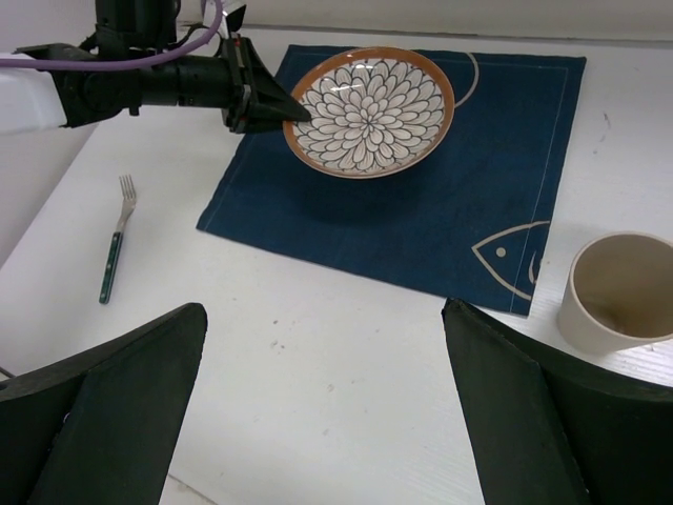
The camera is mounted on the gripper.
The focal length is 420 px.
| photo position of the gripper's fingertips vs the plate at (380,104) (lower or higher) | lower |
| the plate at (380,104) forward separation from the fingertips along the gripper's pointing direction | 40.9 cm |
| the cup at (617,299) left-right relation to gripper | right |
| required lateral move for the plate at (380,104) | right |
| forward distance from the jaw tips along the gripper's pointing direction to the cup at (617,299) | 14.0 cm |
